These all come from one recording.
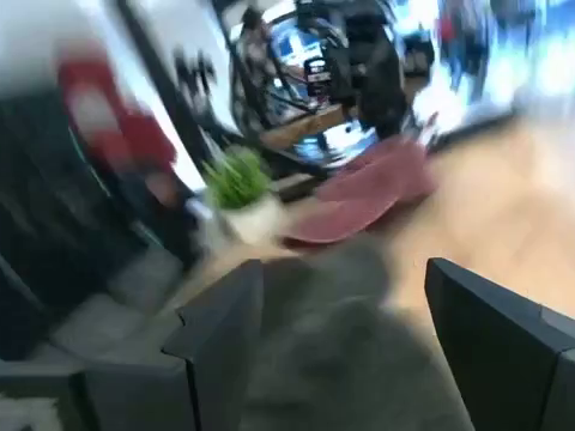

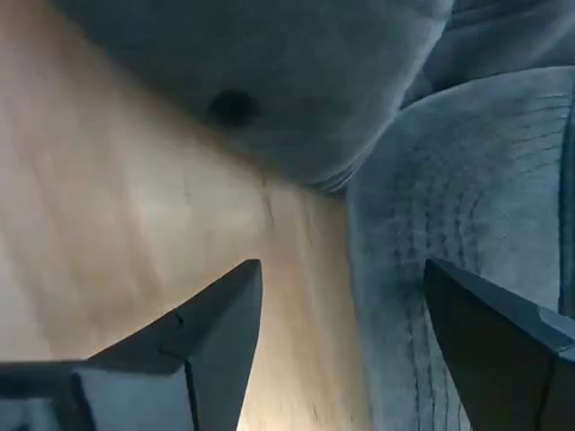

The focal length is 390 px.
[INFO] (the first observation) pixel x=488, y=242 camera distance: 39.1 cm.
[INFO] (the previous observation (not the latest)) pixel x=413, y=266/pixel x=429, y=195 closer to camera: Pixel x=413, y=266.
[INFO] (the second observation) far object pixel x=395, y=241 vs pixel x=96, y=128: Pixel x=395, y=241.
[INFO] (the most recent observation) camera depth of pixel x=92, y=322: 10.1 cm.
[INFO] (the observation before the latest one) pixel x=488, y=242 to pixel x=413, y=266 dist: 8.1 cm.
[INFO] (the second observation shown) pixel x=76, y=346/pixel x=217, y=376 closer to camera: Pixel x=217, y=376.
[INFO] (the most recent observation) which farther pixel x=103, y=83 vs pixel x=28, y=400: Pixel x=103, y=83.
